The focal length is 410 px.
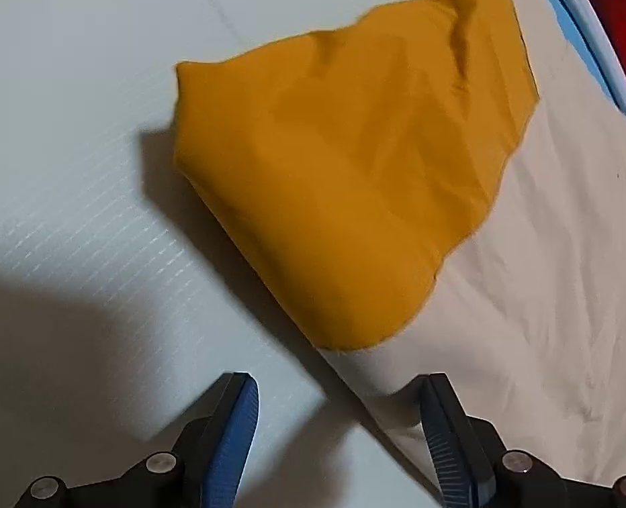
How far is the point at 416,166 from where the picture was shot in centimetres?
13.8

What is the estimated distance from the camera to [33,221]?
0.334 feet

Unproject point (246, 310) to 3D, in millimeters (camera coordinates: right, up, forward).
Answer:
(-22, -19, 136)

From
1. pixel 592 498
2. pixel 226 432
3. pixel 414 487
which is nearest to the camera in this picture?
pixel 592 498

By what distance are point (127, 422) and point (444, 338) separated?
0.103 m

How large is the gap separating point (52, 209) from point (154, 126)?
4.3cm

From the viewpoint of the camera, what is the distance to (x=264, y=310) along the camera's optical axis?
0.140 m

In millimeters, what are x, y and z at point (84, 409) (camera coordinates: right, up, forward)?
(-68, -44, 102)

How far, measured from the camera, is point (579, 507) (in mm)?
60

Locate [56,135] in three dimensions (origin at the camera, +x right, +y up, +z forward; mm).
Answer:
(-81, 38, 108)

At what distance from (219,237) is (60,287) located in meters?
0.054

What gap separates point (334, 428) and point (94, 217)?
112 millimetres

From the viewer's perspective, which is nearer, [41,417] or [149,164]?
[41,417]

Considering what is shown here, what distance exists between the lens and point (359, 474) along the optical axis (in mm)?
148

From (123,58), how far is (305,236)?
9.4 cm

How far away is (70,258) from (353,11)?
17.7 centimetres

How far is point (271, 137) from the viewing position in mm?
104

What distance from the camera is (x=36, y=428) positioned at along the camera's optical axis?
0.092m

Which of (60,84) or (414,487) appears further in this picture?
(414,487)

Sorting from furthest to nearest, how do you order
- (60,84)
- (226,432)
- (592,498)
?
(60,84)
(226,432)
(592,498)

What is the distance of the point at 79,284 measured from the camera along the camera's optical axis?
4.24 inches

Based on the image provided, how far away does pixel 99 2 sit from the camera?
4.68 inches

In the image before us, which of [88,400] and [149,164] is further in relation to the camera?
[149,164]
